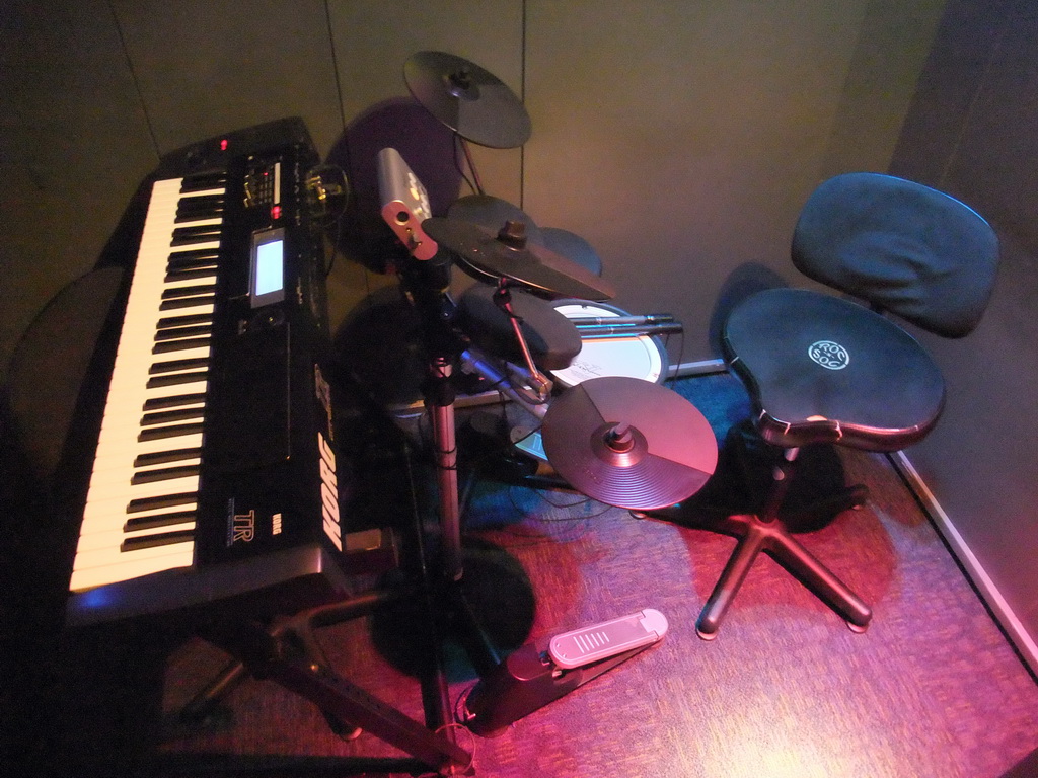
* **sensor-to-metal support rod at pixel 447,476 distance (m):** 1.58
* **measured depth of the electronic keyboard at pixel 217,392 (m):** 1.23
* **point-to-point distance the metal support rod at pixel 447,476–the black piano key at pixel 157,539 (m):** 0.62
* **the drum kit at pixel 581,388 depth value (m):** 1.33
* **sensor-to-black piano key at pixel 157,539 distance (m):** 1.06
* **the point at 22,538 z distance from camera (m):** 1.44
